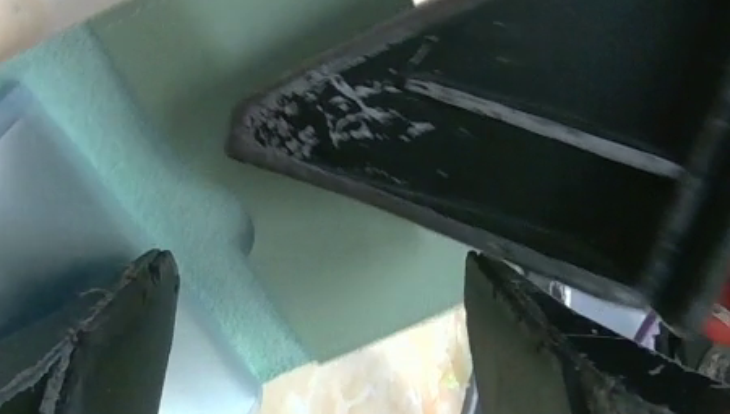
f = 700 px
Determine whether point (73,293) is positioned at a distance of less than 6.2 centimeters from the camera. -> no
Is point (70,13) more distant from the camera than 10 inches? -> no
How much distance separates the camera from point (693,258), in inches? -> around 4.6 inches
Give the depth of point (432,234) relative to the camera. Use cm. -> around 15.6 centimeters
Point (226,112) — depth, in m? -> around 0.138 meters
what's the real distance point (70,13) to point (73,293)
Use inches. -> around 2.6 inches
